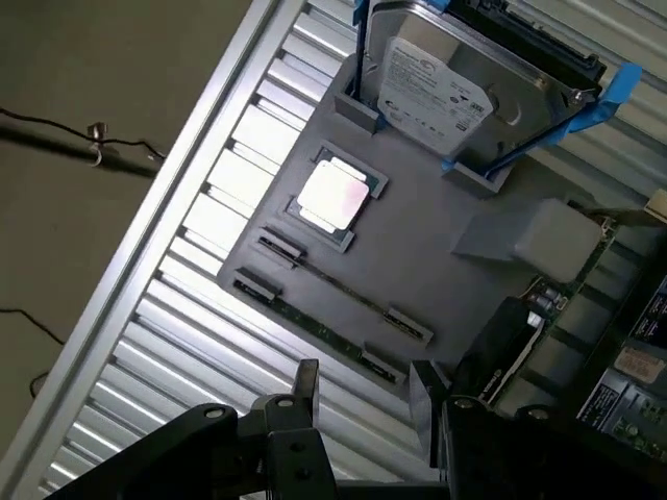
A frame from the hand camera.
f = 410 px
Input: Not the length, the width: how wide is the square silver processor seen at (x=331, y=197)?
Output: 4.2 cm
